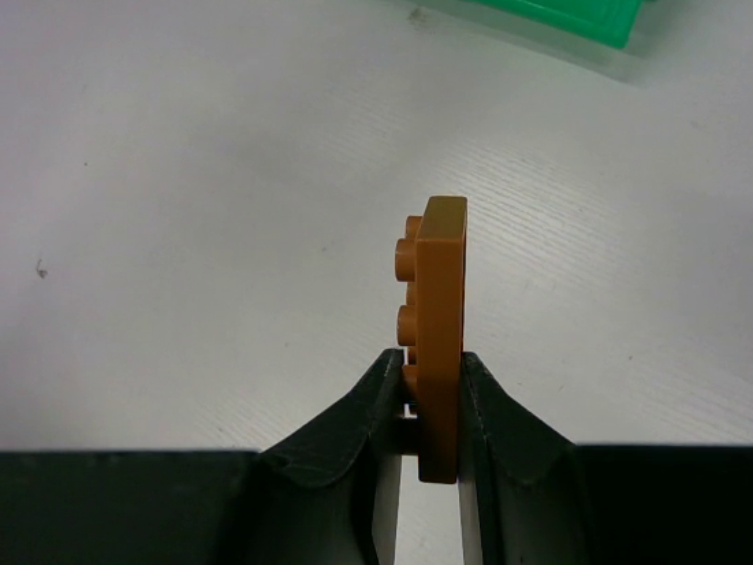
### I'd like the real length of the thin orange-brown brick, please. A rough figure will do. Spell it out.
Seven centimetres

### depth of the thin orange-brown brick
A rough figure will do. Spell it out.
Eleven centimetres

